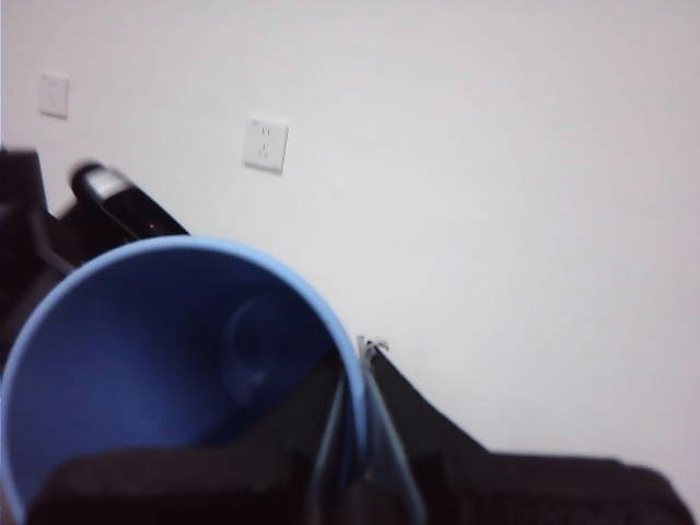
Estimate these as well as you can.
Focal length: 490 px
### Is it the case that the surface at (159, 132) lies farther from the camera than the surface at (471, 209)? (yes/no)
yes

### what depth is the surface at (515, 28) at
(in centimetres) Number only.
70.9

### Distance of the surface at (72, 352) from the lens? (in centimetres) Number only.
13.3

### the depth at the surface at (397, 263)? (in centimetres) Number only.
77.8

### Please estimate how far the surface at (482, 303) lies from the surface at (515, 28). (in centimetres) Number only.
39.8

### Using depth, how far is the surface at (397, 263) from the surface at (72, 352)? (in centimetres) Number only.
66.0

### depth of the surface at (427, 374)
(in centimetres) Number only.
75.6

